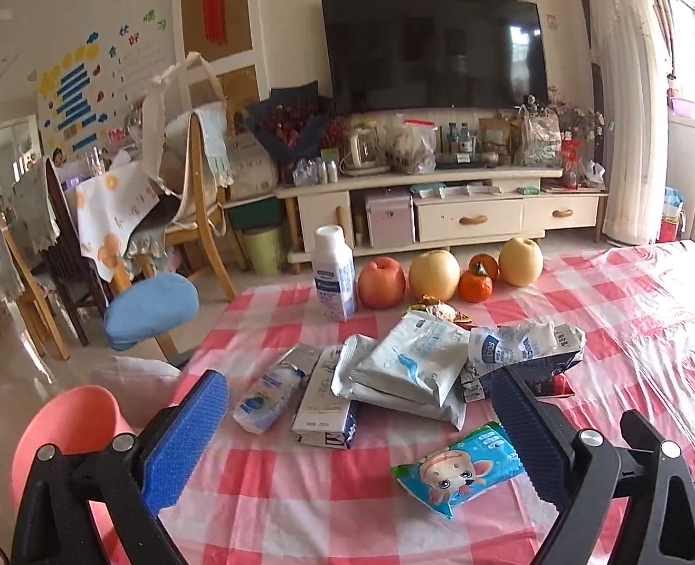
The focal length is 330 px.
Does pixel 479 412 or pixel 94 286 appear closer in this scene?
pixel 479 412

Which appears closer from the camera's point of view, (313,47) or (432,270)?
(432,270)

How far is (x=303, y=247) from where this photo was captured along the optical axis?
5.281 ft

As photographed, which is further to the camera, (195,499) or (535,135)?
(535,135)

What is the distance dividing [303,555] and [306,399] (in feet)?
0.522

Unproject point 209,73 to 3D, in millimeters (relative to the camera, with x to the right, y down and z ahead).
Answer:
(-697, -1024, 1257)

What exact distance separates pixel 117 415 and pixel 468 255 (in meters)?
1.569

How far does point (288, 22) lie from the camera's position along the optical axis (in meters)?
1.297

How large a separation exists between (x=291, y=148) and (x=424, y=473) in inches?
57.22

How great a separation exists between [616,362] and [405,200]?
1233 mm

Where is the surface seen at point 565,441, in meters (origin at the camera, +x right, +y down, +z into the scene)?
(0.054, 0.040, 0.061)

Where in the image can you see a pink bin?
[70,428]

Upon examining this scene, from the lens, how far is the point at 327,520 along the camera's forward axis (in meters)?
0.220

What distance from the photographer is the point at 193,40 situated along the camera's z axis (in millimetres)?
1307

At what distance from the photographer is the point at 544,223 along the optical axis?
1.473m

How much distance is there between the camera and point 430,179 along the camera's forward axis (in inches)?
55.58

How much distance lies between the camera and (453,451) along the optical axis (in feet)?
0.794

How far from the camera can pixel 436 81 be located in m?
1.403
